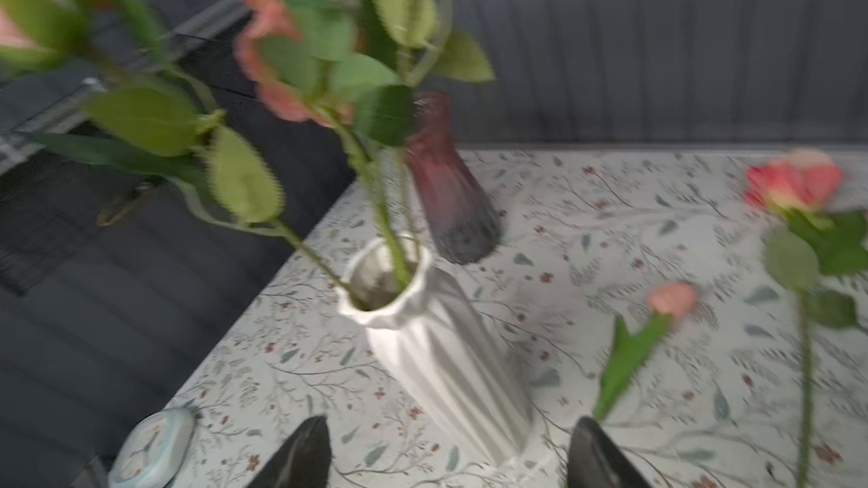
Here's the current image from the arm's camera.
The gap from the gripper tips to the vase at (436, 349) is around 17 centimetres.
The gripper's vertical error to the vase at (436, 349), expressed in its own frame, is 11 centimetres down.
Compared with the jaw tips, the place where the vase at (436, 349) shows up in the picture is higher.
